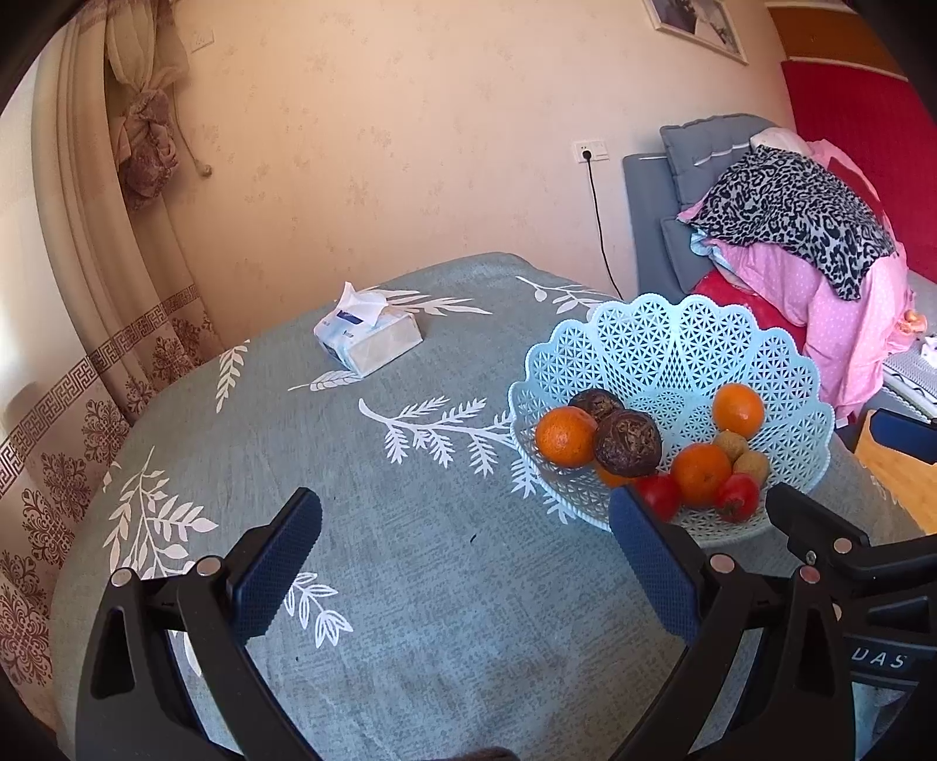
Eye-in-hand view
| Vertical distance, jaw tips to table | 3.7 in |
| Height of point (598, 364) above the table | 1.0 in |
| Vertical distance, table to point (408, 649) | 0.0 in |
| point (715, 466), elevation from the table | 1.4 in |
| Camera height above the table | 7.8 in |
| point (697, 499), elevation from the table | 0.9 in |
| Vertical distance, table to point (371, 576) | 0.0 in |
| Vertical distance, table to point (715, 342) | 1.6 in |
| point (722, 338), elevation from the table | 1.8 in |
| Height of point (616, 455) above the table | 2.0 in |
